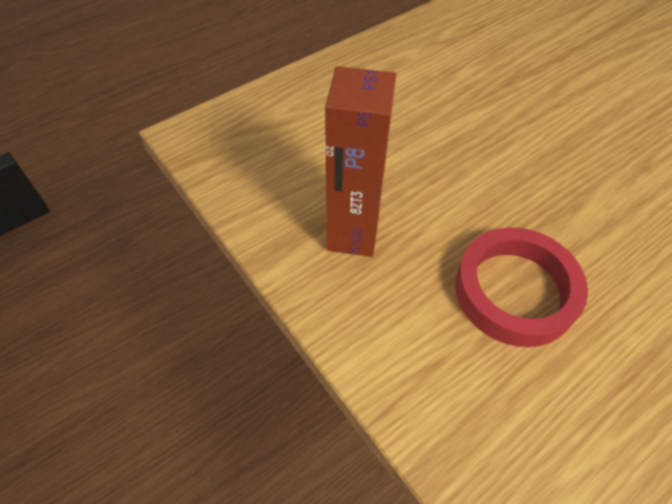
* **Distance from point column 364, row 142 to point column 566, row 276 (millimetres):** 214
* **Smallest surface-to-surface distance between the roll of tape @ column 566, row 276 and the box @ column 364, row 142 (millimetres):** 75
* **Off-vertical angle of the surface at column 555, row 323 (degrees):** 90
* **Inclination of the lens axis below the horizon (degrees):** 56
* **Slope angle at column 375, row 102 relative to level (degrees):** 0
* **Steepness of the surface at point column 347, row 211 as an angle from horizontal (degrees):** 90
